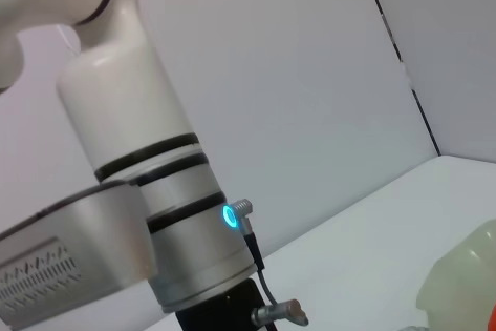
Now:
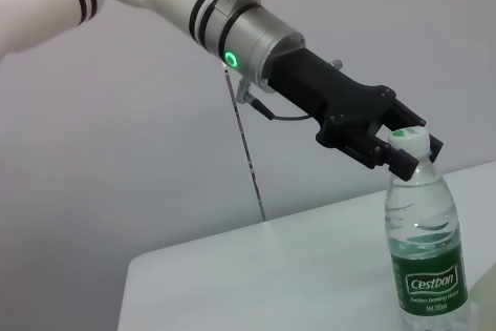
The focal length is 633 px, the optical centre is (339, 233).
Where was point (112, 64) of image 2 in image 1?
[18, 178]
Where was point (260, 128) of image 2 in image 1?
hidden
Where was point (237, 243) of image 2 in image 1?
hidden
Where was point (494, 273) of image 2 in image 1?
[434, 276]
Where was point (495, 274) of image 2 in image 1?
[436, 276]
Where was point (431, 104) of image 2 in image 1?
[342, 129]
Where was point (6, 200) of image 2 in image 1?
out of view
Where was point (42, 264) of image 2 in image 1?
out of view
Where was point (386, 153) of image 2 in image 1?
moved
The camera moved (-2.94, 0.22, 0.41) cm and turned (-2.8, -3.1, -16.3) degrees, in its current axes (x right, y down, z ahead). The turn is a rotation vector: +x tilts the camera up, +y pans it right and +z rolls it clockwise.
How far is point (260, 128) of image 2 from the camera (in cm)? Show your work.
In image 1: hidden, so can't triangulate
Depth by eye ≈ 88.8 cm
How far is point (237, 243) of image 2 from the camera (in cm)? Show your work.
In image 1: hidden, so can't triangulate
Depth by eye ≈ 87.3 cm
